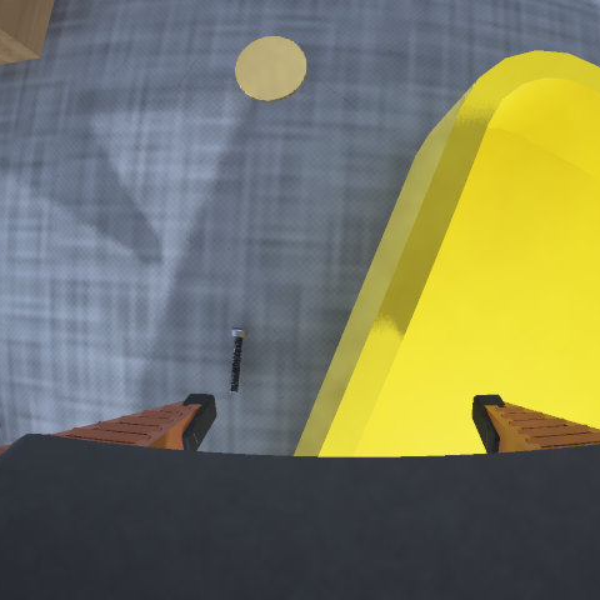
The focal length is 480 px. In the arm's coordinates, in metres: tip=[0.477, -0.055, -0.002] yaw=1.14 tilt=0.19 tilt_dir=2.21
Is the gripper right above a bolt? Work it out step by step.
Bolt: at (236, 358)
Where the gripper would land: (337, 374)
Error right in the image ≈ -0.034 m
Error up in the image ≈ 0.006 m
Image right, in the arm's axes = (cos(yaw), sin(yaw)) = (cos(1.14), sin(1.14)) = (0.418, 0.909)
Image up, in the arm's axes = (-sin(yaw), cos(yaw)) = (-0.909, 0.418)
Move = error right × image right + error up × image up = -0.034 × (0.418, 0.909) + 0.006 × (-0.909, 0.418) = (-0.020, -0.028) m
Goal = tip + move = (0.477, -0.055) + (-0.020, -0.028) = (0.457, -0.083) m
Length of the move = √((-0.020)² + (-0.028)²) = 0.034 m
Lined up (within 0.02 m)? 0.034 ≥ 0.02, so no
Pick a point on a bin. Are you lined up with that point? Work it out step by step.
Bin: at (598, 298)
Where the gripper would land: (337, 374)
Error right in the image ≈ 0.099 m
Error up in the image ≈ 0.026 m
Image right, in the arm's axes = (cos(yaw), sin(yaw)) = (cos(1.14), sin(1.14)) = (0.418, 0.909)
Image up, in the arm's axes = (-sin(yaw), cos(yaw)) = (-0.909, 0.418)
Move = error right × image right + error up × image up = 0.099 × (0.418, 0.909) + 0.026 × (-0.909, 0.418) = (0.018, 0.101) m
Goal = tip + move = (0.477, -0.055) + (0.018, 0.101) = (0.495, 0.046) m
Length of the move = √(0.018² + 0.101²) = 0.103 m
Lined up (within 0.02 m)? 0.103 ≥ 0.02, so no
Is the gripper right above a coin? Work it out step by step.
Coin: at (270, 69)
Where the gripper would land: (337, 374)
Error right in the image ≈ -0.022 m
Error up in the image ≈ 0.106 m
Image right, in the arm's axes = (cos(yaw), sin(yaw)) = (cos(1.14), sin(1.14)) = (0.418, 0.909)
Image up, in the arm's axes = (-sin(yaw), cos(yaw)) = (-0.909, 0.418)
Move = error right × image right + error up × image up = -0.022 × (0.418, 0.909) + 0.106 × (-0.909, 0.418) = (-0.106, 0.024) m
Goal = tip + move = (0.477, -0.055) + (-0.106, 0.024) = (0.371, -0.031) m
Length of the move = √((-0.106)² + 0.024²) = 0.109 m
Lined up (within 0.02 m)? 0.109 ≥ 0.02, so no
